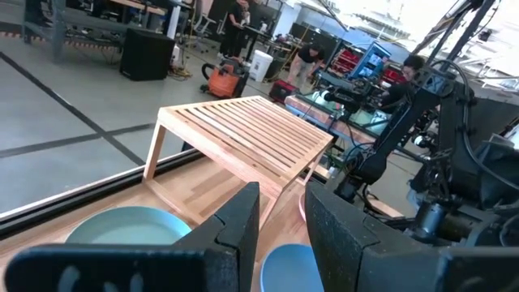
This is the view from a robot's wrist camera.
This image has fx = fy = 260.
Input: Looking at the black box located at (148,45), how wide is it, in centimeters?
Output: The span of the black box located at (148,45) from edge to edge is 56 cm.
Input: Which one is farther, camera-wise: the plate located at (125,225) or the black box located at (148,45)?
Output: Given the plate located at (125,225) and the black box located at (148,45), the farther one from the lens is the black box.
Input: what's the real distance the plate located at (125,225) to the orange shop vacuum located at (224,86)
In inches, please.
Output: The vector from the plate located at (125,225) to the orange shop vacuum located at (224,86) has a length of 131 in.
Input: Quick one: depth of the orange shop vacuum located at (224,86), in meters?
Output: The camera is separated from the orange shop vacuum located at (224,86) by 3.59 m.
